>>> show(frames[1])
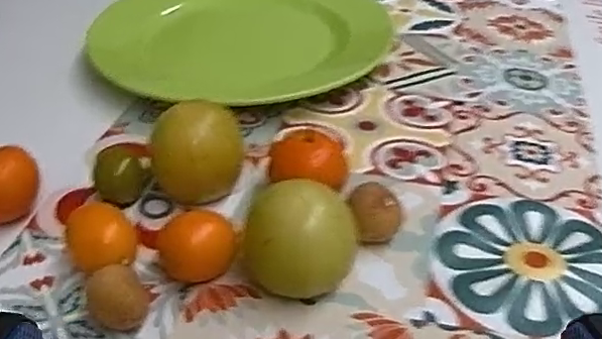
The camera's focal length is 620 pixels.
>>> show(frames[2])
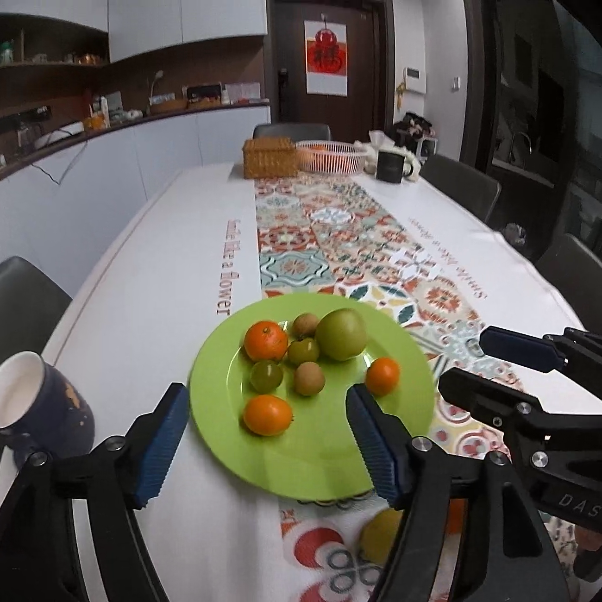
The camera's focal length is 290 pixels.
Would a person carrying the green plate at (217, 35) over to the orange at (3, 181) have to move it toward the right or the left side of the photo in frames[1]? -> Left
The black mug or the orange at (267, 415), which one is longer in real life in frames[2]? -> The black mug
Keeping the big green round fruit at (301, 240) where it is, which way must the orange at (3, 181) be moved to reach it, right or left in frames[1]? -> Right
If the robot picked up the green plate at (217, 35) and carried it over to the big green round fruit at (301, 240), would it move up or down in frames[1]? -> Down
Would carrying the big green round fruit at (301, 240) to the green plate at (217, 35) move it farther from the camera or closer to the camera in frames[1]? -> Farther
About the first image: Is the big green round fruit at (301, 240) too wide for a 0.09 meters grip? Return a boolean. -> False
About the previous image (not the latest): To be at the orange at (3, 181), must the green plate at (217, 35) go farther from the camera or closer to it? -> Closer
